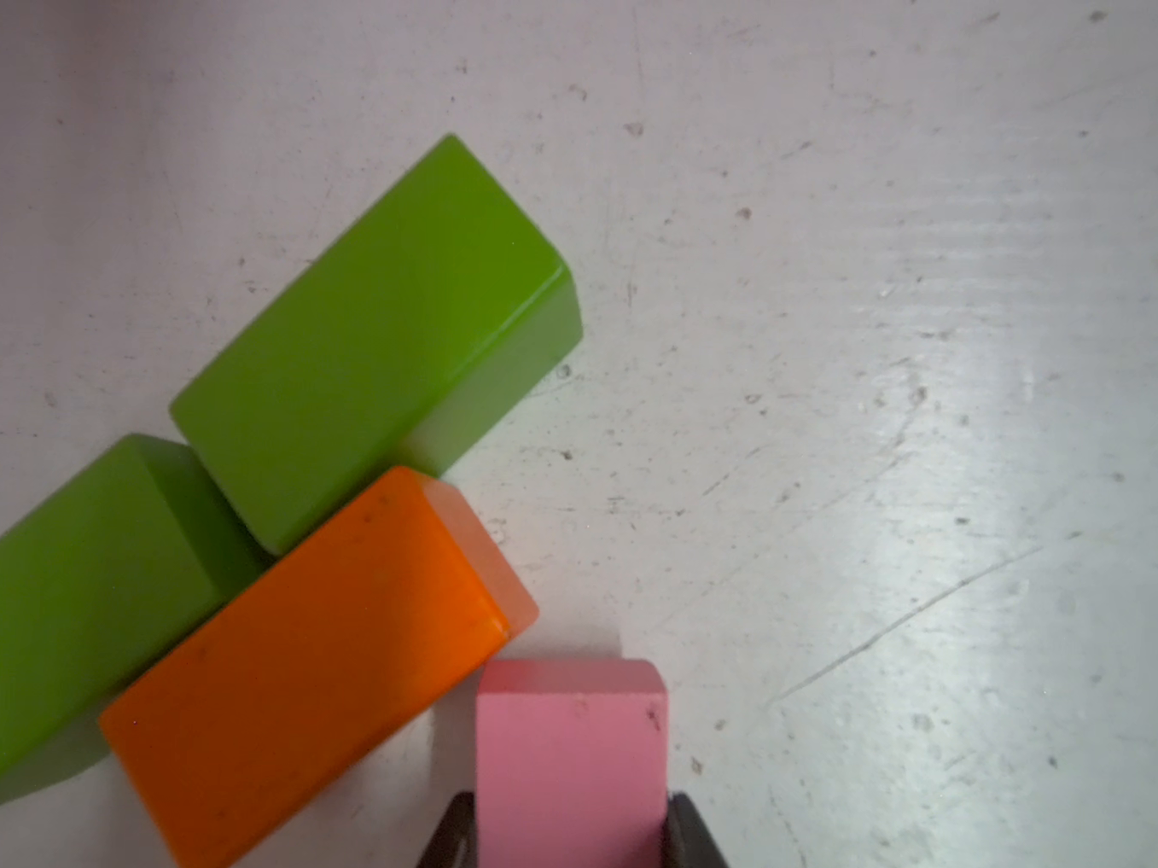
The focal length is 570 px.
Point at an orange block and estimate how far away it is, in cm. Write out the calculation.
Location: (311, 674)
Edge pixels: (246, 590), (373, 749)
Apparent span = √((373 − 246)² + (749 − 590)²) = 203 px
True span ≈ 2.9 cm
Distance = focal length × true span / apparent span = 570 × 2.9 / 203 = 8.1 cm
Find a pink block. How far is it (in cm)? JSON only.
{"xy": [569, 841], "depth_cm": 8.4}
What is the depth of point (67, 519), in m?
0.09
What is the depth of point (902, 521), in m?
0.10
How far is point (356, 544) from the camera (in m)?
0.08
